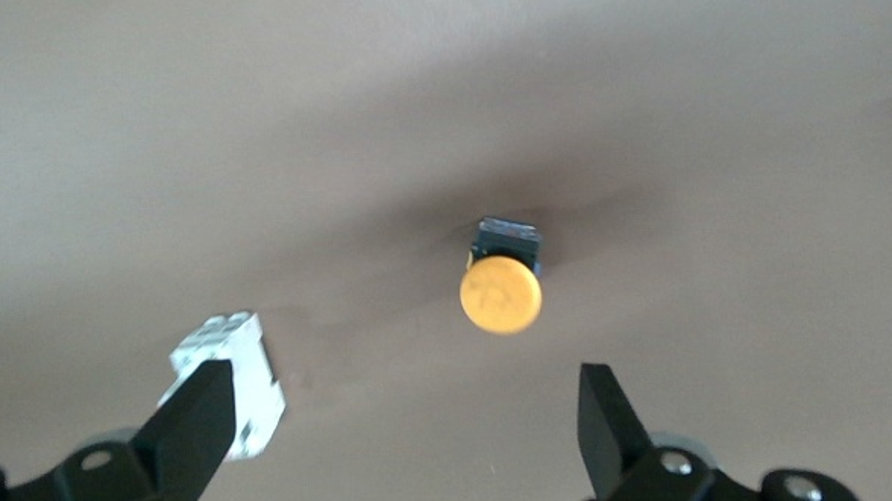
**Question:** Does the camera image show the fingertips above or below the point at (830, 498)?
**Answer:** above

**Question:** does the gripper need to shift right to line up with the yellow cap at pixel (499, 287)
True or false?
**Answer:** true

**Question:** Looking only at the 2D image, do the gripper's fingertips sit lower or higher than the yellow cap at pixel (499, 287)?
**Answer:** lower

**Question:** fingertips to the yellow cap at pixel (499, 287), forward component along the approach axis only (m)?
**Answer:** 0.119 metres

